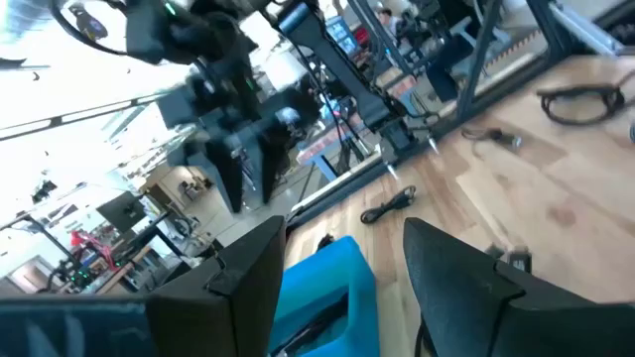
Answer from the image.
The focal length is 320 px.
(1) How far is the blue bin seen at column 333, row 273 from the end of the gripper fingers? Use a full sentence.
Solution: From the end effector fingertips to the blue bin seen at column 333, row 273 it is 39.2 cm.
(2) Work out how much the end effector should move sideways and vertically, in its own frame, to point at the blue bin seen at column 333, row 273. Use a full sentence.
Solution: To line the gripper up with the blue bin seen at column 333, row 273 in its own frame, it should move 1.0 cm to the right and 23.9 cm down.
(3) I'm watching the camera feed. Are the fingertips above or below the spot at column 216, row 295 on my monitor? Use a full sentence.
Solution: In the image, the fingertips are above the spot at column 216, row 295.
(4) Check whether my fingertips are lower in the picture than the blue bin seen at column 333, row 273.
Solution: No.
